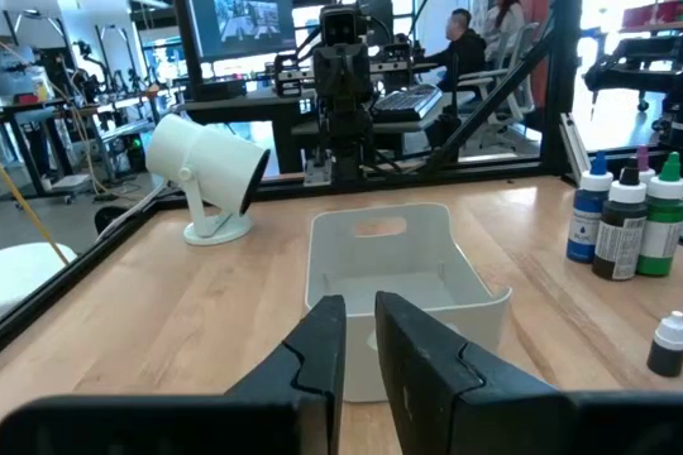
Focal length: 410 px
<question>Counting pixel columns from the left edge, does the white cap seen at (625,194) come before the middle column?</question>
<answer>No</answer>
<question>Swiping the bottle seen at (597,178) away from the gripper: right or left, from the camera's view?</question>
<answer>Right</answer>
